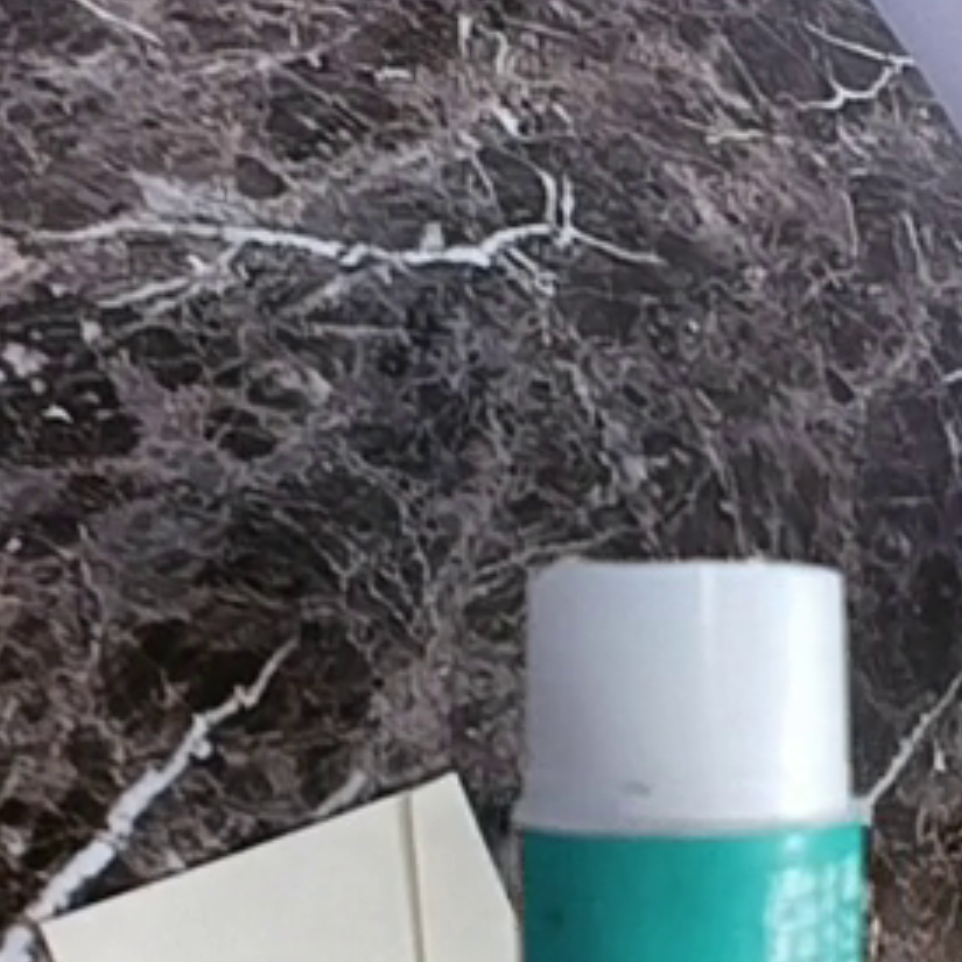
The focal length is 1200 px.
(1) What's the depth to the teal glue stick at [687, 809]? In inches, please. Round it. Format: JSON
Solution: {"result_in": 3}
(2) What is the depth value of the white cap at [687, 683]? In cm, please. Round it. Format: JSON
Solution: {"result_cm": 7}
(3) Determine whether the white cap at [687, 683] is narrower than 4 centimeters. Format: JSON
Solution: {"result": true}
